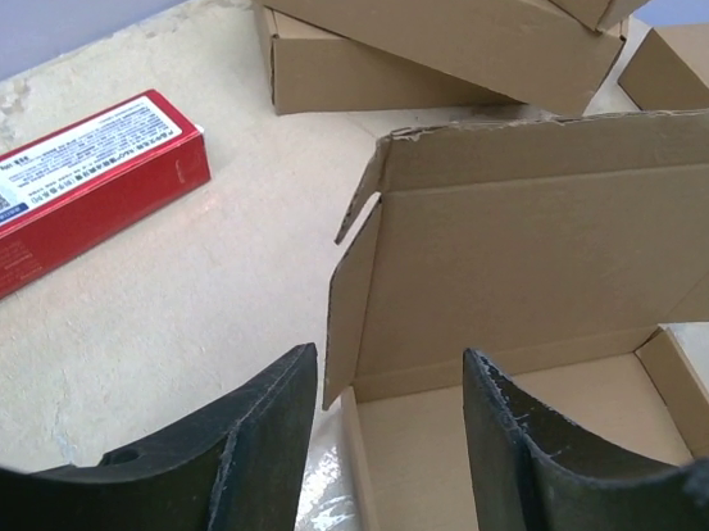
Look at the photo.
In the comparison of the cardboard @ [480, 27] and the box @ [685, 66], the gripper's nearest is the cardboard.
The arm's lateral step to align the jaws with the red carton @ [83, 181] is 17 cm to the left.
The gripper's remaining advance to be level with the white label is 15 cm.
The along-axis distance from the fingertips to the red carton works out to 13 cm.
